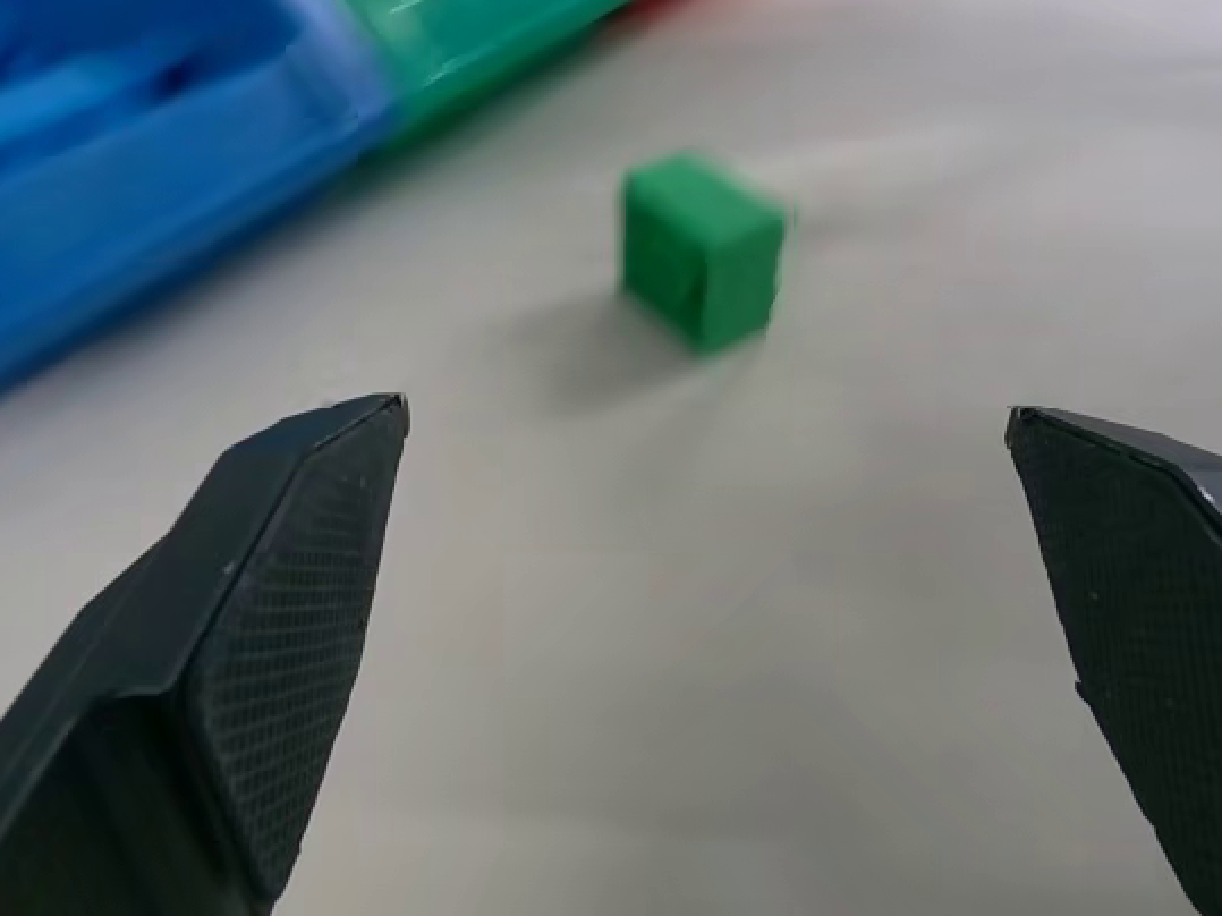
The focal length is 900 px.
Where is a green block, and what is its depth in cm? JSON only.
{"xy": [699, 250], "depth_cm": 16.9}
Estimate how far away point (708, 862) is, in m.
0.10
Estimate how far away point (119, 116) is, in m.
0.17
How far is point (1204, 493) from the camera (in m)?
0.07
